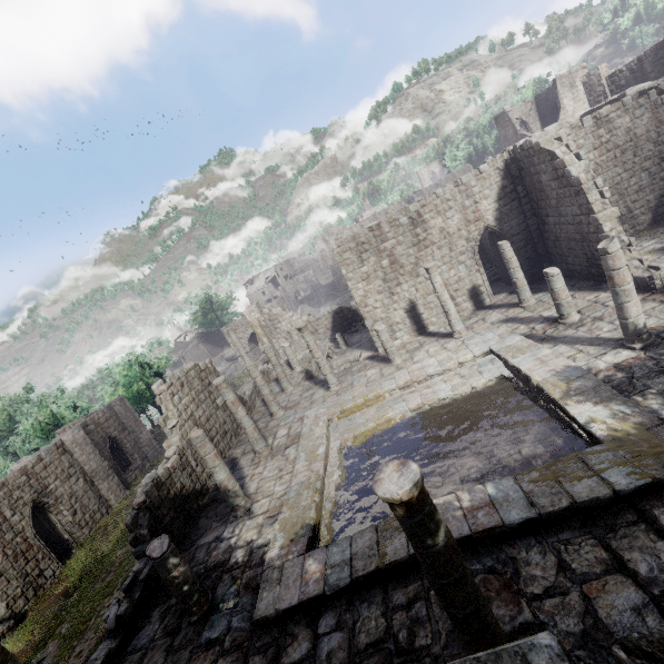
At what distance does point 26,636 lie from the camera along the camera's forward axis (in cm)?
1580

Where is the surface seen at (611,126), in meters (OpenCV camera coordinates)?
(13.95, -10.27, 17.54)

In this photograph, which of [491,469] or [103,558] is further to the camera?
[103,558]

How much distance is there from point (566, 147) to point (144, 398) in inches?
1492

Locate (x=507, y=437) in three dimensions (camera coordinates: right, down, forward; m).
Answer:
(4.98, 2.99, 10.06)

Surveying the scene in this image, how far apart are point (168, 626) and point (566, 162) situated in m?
20.5

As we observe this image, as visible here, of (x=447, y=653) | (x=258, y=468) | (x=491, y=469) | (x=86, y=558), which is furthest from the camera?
(x=86, y=558)

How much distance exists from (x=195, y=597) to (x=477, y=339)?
528 inches

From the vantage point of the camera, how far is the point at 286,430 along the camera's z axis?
56.2 feet

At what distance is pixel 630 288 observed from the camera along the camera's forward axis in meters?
9.92

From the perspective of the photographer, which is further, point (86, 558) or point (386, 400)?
point (86, 558)

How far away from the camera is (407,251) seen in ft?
64.4

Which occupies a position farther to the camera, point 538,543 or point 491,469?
point 491,469

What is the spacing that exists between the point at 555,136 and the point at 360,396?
13846 mm

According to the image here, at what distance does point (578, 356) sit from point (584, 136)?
43.4 feet

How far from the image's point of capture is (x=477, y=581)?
661 centimetres

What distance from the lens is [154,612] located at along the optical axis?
406 inches

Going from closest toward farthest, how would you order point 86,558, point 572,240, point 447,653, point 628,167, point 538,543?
1. point 447,653
2. point 538,543
3. point 572,240
4. point 628,167
5. point 86,558

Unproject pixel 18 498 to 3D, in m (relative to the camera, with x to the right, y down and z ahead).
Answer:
(-16.95, 9.02, 19.49)

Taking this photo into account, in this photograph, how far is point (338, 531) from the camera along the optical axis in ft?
33.1

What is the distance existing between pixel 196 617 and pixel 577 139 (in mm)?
24770

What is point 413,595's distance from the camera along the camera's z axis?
22.9 ft

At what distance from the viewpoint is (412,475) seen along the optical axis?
13.3ft
